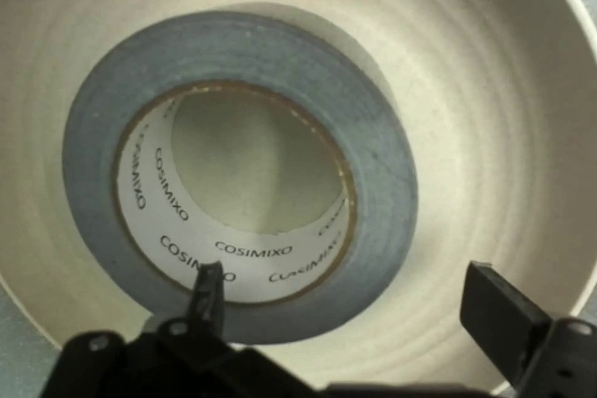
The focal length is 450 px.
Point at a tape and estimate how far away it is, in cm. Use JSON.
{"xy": [279, 296], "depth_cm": 17.2}
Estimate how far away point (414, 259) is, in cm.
20.9
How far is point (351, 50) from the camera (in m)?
0.165
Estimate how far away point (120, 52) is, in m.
0.141
